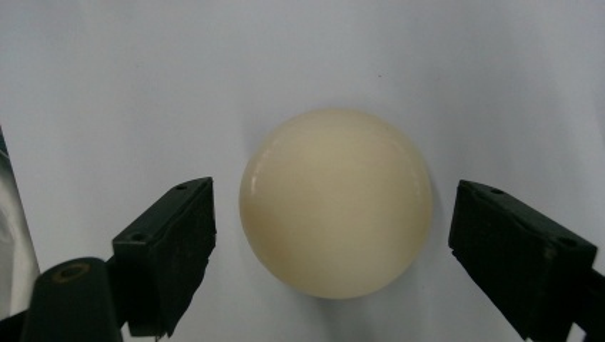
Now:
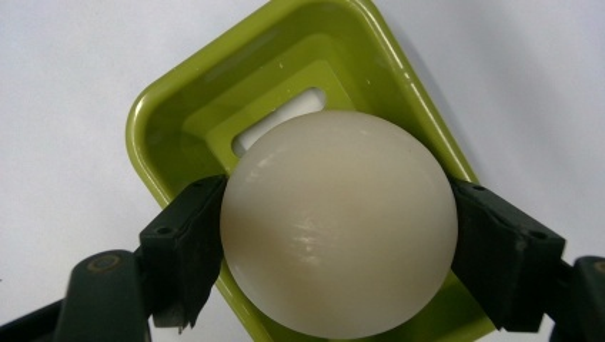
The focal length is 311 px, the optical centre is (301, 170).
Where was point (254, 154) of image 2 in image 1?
moved
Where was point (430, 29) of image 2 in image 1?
out of view
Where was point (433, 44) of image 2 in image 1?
out of view
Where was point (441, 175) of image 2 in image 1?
moved
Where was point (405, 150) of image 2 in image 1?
moved
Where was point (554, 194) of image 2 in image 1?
out of view
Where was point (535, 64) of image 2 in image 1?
out of view
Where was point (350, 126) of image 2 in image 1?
moved
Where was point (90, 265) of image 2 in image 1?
on the gripper
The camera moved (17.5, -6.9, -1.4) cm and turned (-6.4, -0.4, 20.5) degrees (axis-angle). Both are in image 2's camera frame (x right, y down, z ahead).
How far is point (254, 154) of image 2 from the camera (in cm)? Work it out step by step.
Match in image 1: it moved, so can't triangulate
Estimated depth ~ 7.8 cm
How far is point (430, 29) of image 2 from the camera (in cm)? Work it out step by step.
Match in image 1: out of view, so can't triangulate
Estimated depth ~ 12.2 cm
